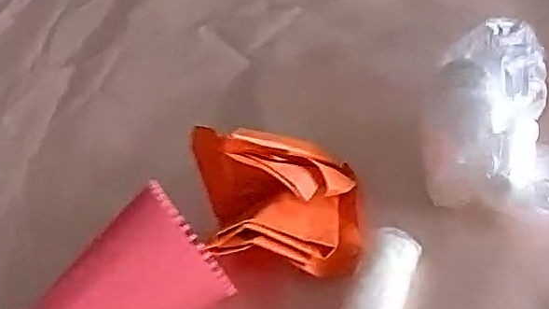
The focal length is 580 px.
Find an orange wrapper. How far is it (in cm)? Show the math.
Pixel: (282, 194)
Endpoints: (204, 185), (359, 218)
Size in the image = √((359 - 204)² + (218 - 185)²) = 158 px
Actual size ≈ 4.3 cm
Distance from the camera = focal length · actual size / size in the image = 580 · 4.3 / 158 = 15.8 cm
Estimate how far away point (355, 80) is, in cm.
20.3
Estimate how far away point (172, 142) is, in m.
0.201
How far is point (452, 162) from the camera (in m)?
0.148
